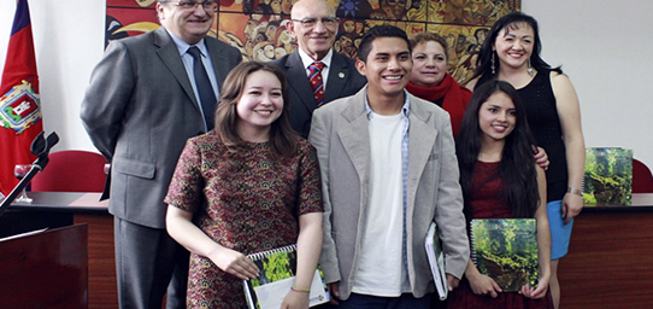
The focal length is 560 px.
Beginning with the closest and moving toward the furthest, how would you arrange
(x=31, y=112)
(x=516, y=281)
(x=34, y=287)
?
1. (x=34, y=287)
2. (x=516, y=281)
3. (x=31, y=112)

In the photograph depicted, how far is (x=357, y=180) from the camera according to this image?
71.0 inches

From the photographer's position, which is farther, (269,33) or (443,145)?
(269,33)

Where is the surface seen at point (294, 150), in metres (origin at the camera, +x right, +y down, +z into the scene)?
(-0.10, -0.01, 1.73)

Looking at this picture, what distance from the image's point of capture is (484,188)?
2051mm

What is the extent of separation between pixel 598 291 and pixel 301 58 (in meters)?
1.93

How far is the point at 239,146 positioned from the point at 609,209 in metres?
2.02

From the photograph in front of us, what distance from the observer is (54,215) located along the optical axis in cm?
251

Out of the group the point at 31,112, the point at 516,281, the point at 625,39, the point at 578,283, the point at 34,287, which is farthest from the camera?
the point at 625,39

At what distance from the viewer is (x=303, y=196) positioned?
1.72 metres

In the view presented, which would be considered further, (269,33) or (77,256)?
(269,33)

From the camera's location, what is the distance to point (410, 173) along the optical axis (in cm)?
181

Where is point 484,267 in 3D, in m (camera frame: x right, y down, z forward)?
(0.57, 0.41, 1.99)

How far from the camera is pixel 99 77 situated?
6.39ft

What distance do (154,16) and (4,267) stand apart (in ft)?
9.03

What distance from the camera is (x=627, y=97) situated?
15.3 ft

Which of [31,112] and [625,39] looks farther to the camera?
[625,39]

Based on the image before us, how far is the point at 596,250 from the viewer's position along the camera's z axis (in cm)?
280

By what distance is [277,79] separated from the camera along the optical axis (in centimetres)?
178

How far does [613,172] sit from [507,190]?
107 cm

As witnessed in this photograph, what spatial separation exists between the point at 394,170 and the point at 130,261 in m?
0.95

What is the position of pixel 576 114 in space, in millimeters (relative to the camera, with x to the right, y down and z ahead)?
(1065, -172, 2323)

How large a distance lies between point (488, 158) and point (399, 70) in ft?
1.79
